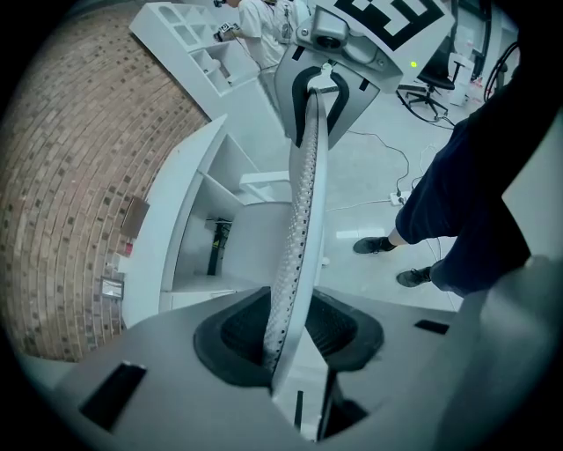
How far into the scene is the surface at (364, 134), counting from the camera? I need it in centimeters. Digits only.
104.3
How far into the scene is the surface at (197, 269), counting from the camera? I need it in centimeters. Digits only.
91.0
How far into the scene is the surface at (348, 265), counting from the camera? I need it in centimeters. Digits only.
76.5
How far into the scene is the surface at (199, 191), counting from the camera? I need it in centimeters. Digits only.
67.9
